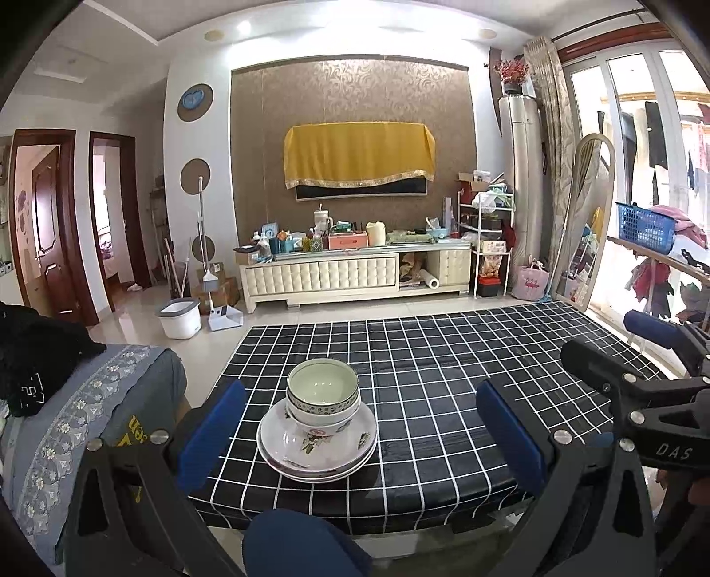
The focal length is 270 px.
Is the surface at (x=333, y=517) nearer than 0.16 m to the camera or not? No
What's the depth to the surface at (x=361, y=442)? 0.4 m
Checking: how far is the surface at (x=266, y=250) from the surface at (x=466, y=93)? 2.2 m
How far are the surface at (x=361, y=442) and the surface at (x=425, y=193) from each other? 2.1 m
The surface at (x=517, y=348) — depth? 0.6 m
